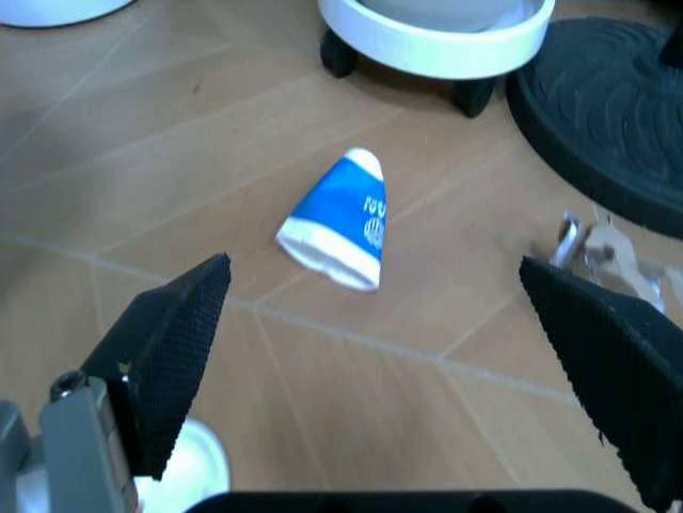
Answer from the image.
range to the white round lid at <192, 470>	30.9 cm
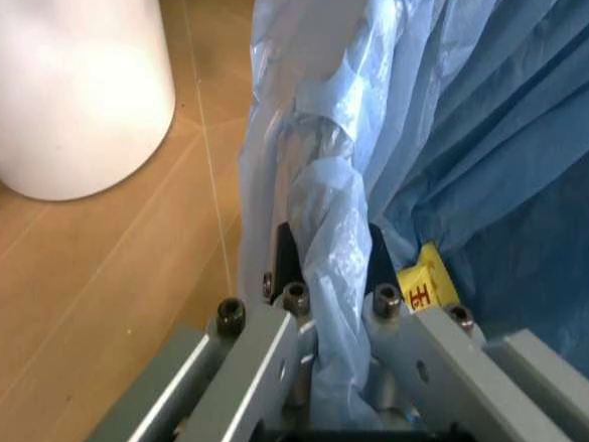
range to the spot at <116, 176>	57.7 cm
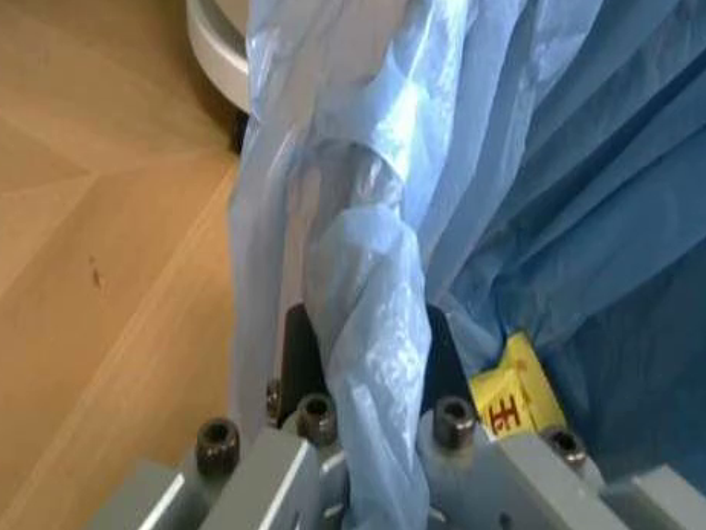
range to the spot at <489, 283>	28.3 cm
